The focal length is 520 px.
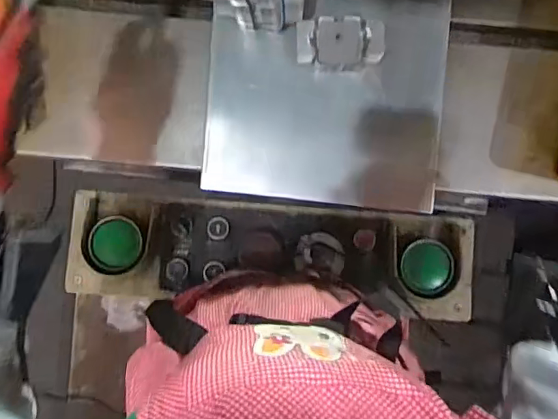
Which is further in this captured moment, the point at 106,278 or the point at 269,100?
the point at 106,278

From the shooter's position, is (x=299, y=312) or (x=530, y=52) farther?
(x=530, y=52)

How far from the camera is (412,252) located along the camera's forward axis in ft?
2.295

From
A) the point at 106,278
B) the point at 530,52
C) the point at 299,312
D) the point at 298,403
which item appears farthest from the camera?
the point at 106,278

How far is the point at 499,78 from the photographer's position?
589mm

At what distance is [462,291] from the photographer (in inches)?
28.89

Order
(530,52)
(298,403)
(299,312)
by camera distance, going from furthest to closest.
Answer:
(530,52), (299,312), (298,403)

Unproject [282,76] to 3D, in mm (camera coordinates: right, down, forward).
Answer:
(4, -152, 590)

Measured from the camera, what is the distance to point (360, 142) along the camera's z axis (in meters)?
0.592

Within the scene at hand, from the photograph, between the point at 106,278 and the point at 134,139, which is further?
the point at 106,278

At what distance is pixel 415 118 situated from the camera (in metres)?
0.589

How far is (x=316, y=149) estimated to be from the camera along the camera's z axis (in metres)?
0.598

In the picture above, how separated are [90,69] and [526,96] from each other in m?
0.497

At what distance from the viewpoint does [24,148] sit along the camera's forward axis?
0.576m

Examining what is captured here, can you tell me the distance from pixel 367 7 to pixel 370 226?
28.9cm

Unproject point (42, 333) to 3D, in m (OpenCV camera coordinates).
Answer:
(-0.684, 0.358, 1.515)

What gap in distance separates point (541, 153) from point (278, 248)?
13.61 inches

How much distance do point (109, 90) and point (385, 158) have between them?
1.067 feet

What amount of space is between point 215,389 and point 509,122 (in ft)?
1.525

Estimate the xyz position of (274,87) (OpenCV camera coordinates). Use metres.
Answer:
(-0.005, -0.140, 0.592)

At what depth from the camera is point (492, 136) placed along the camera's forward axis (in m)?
0.594

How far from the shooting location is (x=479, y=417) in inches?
10.64

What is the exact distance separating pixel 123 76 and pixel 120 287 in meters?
0.291
